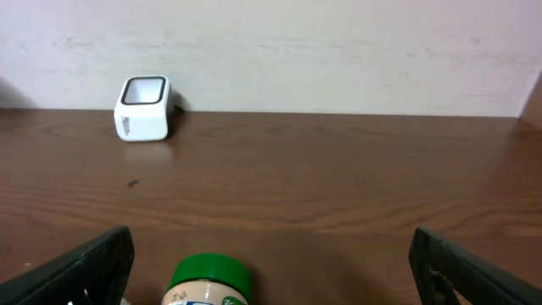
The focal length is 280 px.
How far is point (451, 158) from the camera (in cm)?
46.5
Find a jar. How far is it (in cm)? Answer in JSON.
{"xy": [212, 280], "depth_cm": 19.5}
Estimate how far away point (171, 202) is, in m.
0.361
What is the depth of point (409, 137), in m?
0.524
